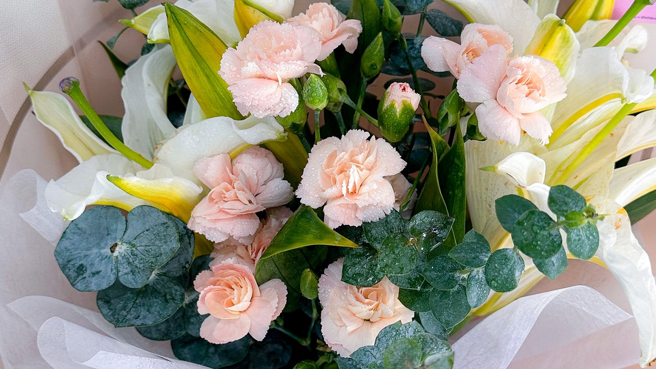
The peach carnation at (x=351, y=178): how wide?
5.1 centimetres

